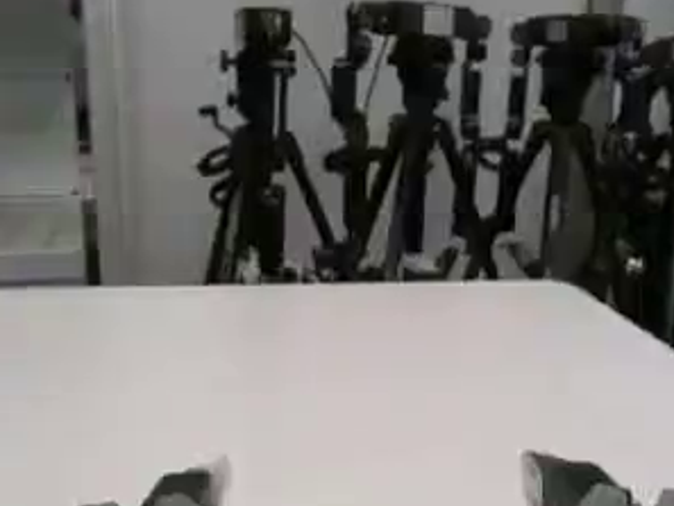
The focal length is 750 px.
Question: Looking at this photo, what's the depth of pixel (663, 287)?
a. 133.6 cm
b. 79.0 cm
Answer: a

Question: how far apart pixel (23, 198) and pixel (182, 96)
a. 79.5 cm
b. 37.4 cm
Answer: b

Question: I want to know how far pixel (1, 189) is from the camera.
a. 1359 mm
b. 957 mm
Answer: a

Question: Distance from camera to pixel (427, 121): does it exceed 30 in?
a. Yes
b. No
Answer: a

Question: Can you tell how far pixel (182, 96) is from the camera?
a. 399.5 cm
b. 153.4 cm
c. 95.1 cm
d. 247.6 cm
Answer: b

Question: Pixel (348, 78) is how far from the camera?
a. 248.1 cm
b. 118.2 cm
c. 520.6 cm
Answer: b

